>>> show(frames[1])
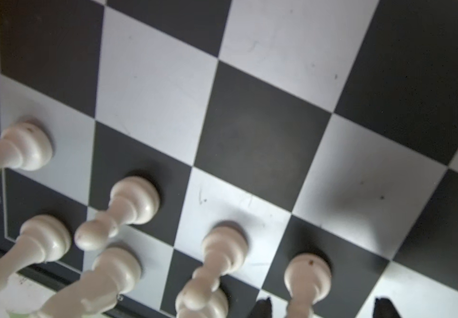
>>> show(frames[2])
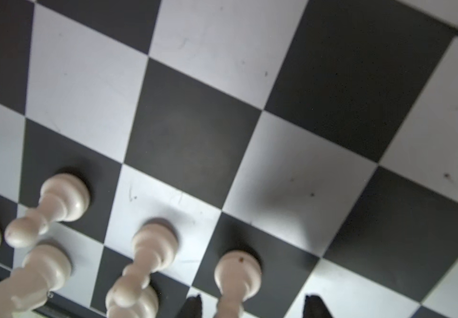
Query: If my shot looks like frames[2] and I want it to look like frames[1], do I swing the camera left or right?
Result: Left.
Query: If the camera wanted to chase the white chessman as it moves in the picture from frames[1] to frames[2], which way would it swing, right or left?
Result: Left.
